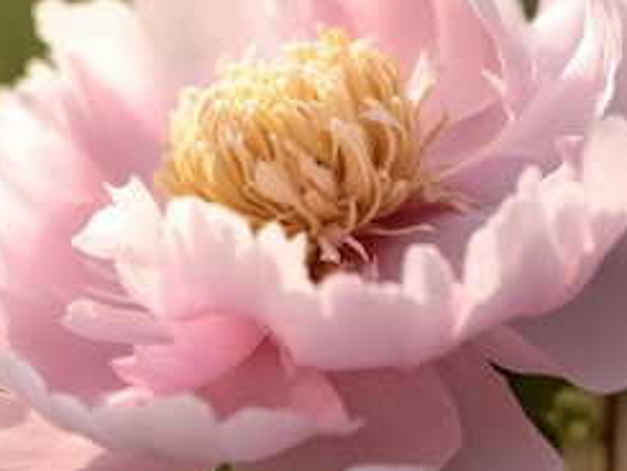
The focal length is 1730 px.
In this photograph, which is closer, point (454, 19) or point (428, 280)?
point (428, 280)

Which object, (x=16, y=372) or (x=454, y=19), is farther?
(x=454, y=19)

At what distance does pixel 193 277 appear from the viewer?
0.89 feet

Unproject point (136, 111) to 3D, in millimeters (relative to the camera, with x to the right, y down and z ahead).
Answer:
(-37, -26, 362)

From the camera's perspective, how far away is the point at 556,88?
0.31 metres

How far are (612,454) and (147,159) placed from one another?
11cm

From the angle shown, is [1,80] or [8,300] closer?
[8,300]

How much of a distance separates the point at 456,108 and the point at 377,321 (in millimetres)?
96

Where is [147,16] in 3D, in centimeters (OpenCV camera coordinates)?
(-3, -5, 36)

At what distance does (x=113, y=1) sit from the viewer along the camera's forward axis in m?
0.36

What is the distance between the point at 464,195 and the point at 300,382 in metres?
0.06

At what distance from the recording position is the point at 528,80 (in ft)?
1.02

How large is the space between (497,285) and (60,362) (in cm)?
9

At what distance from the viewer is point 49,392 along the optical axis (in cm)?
26

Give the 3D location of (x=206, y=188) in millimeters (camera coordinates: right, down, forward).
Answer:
(-20, -9, 324)

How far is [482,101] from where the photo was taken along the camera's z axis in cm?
34

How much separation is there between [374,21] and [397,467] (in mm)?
124

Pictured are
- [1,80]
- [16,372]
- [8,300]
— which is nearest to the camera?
[16,372]

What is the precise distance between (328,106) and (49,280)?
0.06 m

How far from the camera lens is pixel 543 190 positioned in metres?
0.26

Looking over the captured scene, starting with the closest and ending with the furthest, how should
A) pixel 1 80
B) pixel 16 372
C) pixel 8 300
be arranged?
pixel 16 372 < pixel 8 300 < pixel 1 80

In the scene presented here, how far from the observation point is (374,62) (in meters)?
0.33

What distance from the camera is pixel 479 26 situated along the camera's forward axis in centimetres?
32
